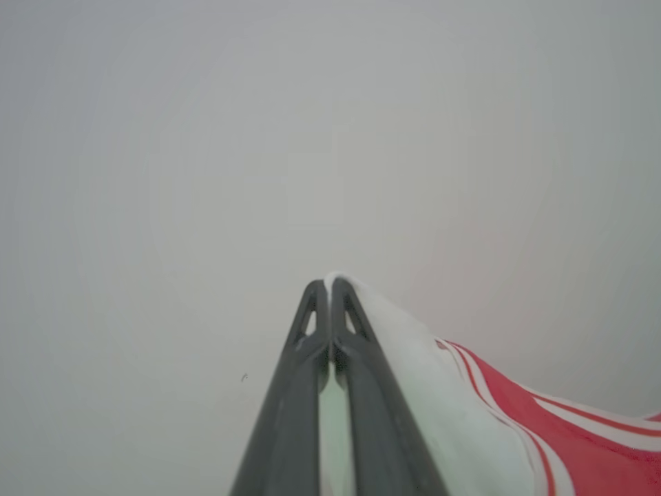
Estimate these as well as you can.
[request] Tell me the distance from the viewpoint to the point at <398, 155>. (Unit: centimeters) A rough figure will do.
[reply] about 40 centimeters
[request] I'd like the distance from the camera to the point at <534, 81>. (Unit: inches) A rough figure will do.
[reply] about 16 inches
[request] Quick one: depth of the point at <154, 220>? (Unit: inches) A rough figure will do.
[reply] about 15 inches
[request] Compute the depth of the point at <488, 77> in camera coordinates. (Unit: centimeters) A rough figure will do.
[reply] about 39 centimeters
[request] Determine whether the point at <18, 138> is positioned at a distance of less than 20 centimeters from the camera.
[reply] no
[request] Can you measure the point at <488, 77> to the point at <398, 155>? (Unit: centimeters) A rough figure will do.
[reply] about 14 centimeters
